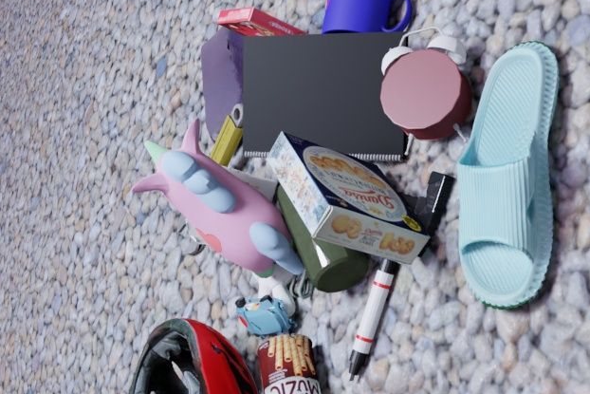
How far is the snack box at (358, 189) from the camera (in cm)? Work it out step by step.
Edges: (277, 181), (429, 236)
True span ≈ 17.5 cm
Apparent span = √((429 − 277)² + (236 − 181)²) = 162 px
Focal length ≈ 870 px
Depth = focal length × true span / apparent span = 870 × 17.5 / 162 = 94.0 cm
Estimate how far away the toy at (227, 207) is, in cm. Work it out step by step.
Edges: (166, 150), (296, 274)
True span ≈ 22.1 cm
Apparent span = √((296 − 166)² + (274 − 150)²) = 180 px
Depth = focal length × true span / apparent span = 870 × 22.1 / 180 = 106.8 cm
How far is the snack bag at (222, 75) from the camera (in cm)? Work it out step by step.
Edges: (218, 27), (215, 138)
True span ≈ 17.1 cm
Apparent span = √((218 − 215)² + (138 − 27)²) = 111 px
Depth = focal length × true span / apparent span = 870 × 17.1 / 111 = 134.0 cm
